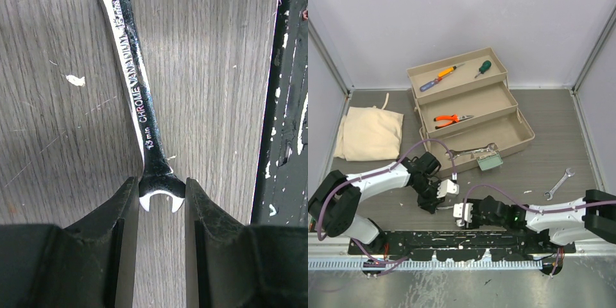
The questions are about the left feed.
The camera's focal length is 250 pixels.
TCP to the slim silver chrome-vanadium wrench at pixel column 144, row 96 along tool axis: 25 millimeters.
